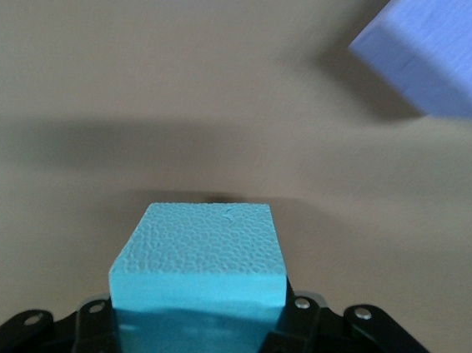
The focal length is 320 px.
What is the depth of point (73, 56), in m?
0.197
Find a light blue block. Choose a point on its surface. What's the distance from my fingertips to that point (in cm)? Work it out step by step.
Where the fingertips would meet: at (208, 271), depth ≈ 16.4 cm
Light blue block: at (198, 277), depth ≈ 10.5 cm
Forward = object depth - fingertip depth = 10.5 - 16.4 = -5.9 cm
Right of the fingertips ≈ 0.1 cm
Down from the fingertips ≈ -2.0 cm
Distance = √(forward² + right² + down²) = √((-5.9)² + 0.1² + (-2.0)²) = 6.2 cm
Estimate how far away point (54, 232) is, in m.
0.218
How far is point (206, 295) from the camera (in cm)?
10.6
